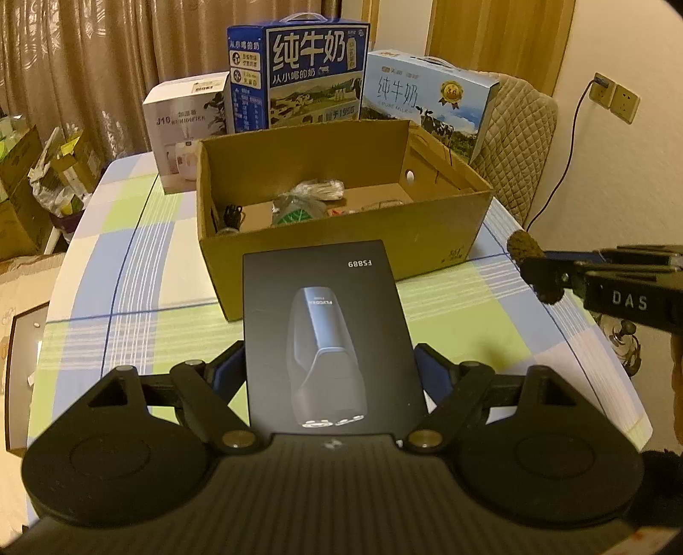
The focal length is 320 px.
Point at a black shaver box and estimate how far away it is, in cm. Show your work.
Position in the image: (331, 361)
Endpoints: (246, 351), (409, 337)
Size in the image = sqrt((409 - 246)^2 + (351 - 337)^2) = 164 px
Physical size: about 7.5 cm
Depth = focal length * physical size / size in the image = 320 * 7.5 / 164 = 14.6 cm
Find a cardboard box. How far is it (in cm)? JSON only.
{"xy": [383, 160], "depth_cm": 51.3}
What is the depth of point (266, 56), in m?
0.343
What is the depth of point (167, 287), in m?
0.378
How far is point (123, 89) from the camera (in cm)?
109.4
